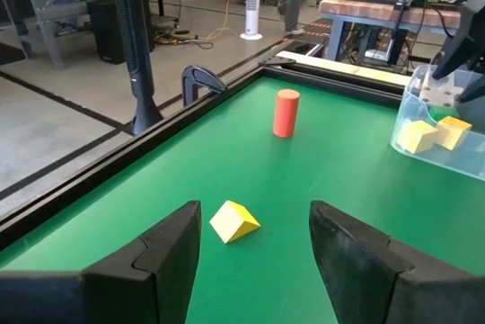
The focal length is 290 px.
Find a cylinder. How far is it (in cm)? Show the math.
Location: (288, 95)
Edge pixels: (282, 137), (289, 89)
Apparent span = √((289 - 282)² + (137 - 89)²) = 49 px
Physical span ≈ 6.6 cm
Distance from the camera = focal length × physical span / apparent span = 290 × 6.6 / 49 = 39.1 cm
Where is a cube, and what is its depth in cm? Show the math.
Location: (418, 133)
Edge pixels: (409, 151), (424, 121)
Apparent span = √((424 - 409)² + (151 - 121)²) = 34 px
Physical span ≈ 4.2 cm
Distance from the camera = focal length × physical span / apparent span = 290 × 4.2 / 34 = 35.8 cm
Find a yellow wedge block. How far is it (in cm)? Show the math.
Location: (233, 221)
Edge pixels: (218, 235), (247, 210)
Apparent span = √((247 - 218)² + (235 - 210)²) = 38 px
Physical span ≈ 3.6 cm
Distance from the camera = focal length × physical span / apparent span = 290 × 3.6 / 38 = 27.5 cm
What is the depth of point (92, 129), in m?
2.05
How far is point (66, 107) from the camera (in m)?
2.30
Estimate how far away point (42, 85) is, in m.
2.62
